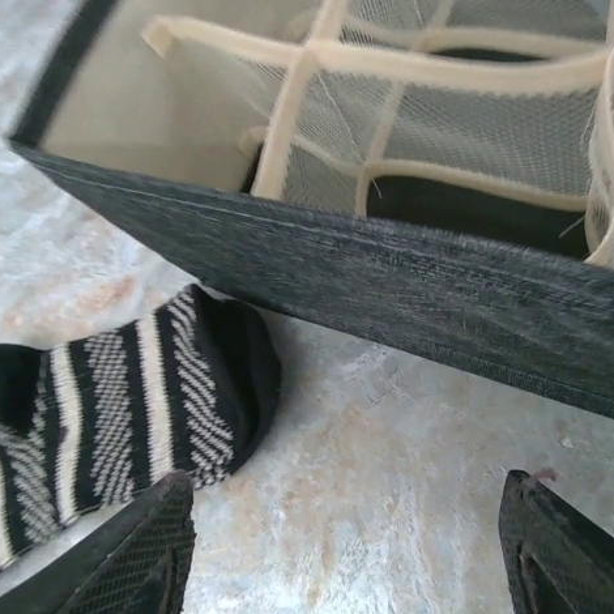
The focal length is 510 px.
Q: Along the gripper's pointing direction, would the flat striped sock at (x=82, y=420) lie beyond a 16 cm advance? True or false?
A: False
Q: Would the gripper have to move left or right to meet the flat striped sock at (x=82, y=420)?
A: Left
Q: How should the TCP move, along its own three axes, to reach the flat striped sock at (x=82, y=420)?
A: 11.8 cm left, 7.1 cm down, 11.4 cm forward
